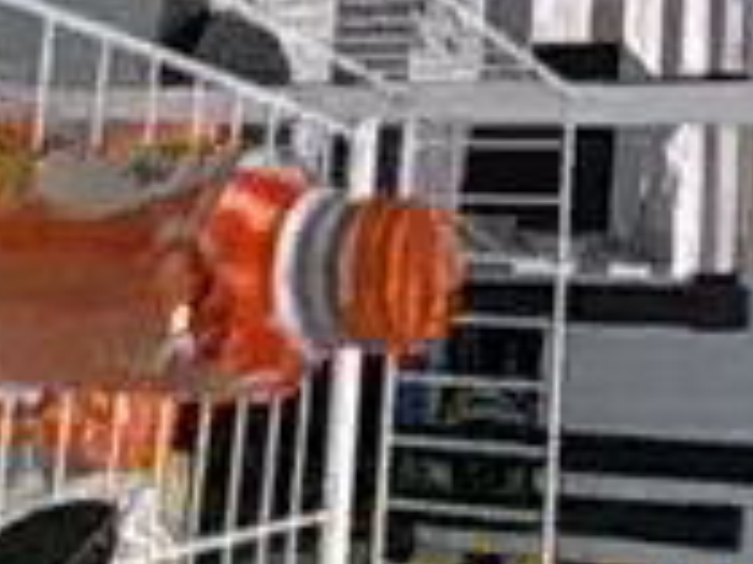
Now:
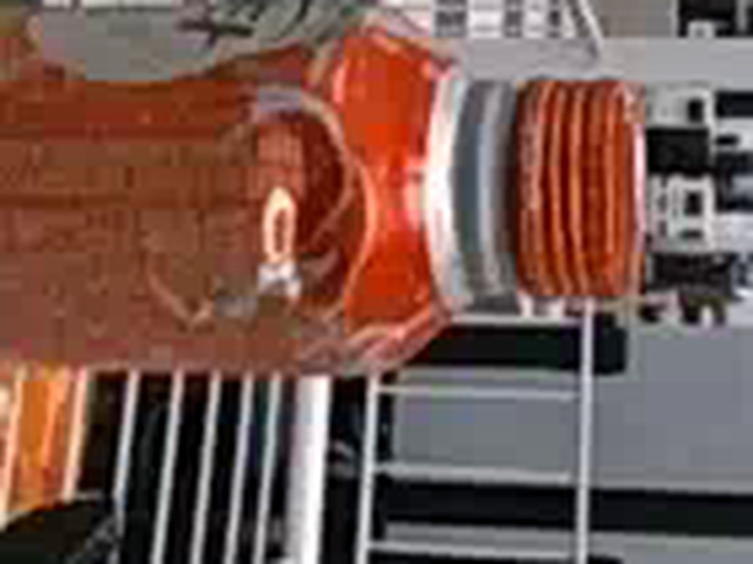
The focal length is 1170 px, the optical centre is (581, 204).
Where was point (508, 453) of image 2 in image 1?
[646, 403]
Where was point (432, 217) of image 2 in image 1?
[281, 301]
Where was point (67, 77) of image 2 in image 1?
[47, 213]
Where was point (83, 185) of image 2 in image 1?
[58, 284]
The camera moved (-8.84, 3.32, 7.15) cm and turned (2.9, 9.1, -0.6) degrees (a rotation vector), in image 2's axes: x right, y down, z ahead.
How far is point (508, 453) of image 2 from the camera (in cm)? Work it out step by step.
In image 1: (646, 403)
Lens distortion: small
Without the rotation = (646, 403) rotated by (-2.9, -9.1, 0.6) degrees = (457, 465)
Disparity in x = 457 - 508 = -51 px
Pixels from centre = 457 - 581 = -124 px
Depth = (focal length * move right - pixels from centre * move ahead) / disparity = (1170 * (-8.84) - (-124) * 7.15) / (-51) = (-10342.8 - (-886.6)) / (-51) = -9456.2 / (-51) = 185.4 cm
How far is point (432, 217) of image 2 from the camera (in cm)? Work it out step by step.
In image 1: (281, 301)
Lens distortion: small
Without the rotation = (281, 301) rotated by (-2.9, -9.1, 0.6) degrees = (69, 364)
Disparity in x = 69 - 432 = -363 px
Pixels from centre = 69 - 581 = -512 px
Depth = (focal length * move right - pixels from centre * move ahead) / disparity = (1170 * (-8.84) - (-512) * 7.15) / (-363) = (-10342.8 - (-3660.8)) / (-363) = -6682 / (-363) = 18.4 cm
